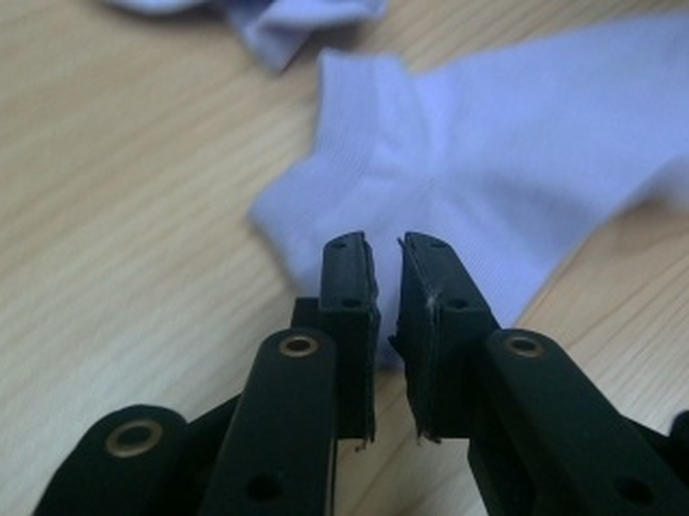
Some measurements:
[request] dist pixel column 560, row 375 to pixel column 642, row 310?
(a) 138 millimetres (b) 77 millimetres
[reply] b
[request] What's the range from the camera to pixel column 655, row 267?
(a) 130 millimetres (b) 61 millimetres (c) 89 millimetres
[reply] a
[request] What's the as-the-crow-flies distance from pixel column 289, row 50 to pixel column 433, row 112?
(a) 56 millimetres (b) 34 millimetres (c) 20 millimetres
[reply] a
[request] Tell me how far into the scene pixel column 560, row 375 sits, measured from the camera.
(a) 65 millimetres (b) 36 millimetres
[reply] a
[request] Please tell me the depth of pixel column 433, row 112 as seen from the camera.
(a) 319 millimetres (b) 66 millimetres (c) 145 millimetres
[reply] c
[request] Report the depth value at pixel column 642, row 310.
(a) 124 millimetres (b) 400 millimetres (c) 183 millimetres (d) 271 millimetres
[reply] a
[request] How far off is pixel column 345, row 155 from whoever took this picture?
(a) 124 millimetres (b) 255 millimetres
[reply] a
[request] Now determine: pixel column 289, row 50 or pixel column 543, row 121, which is farther from the camera?
(a) pixel column 289, row 50 (b) pixel column 543, row 121
[reply] a
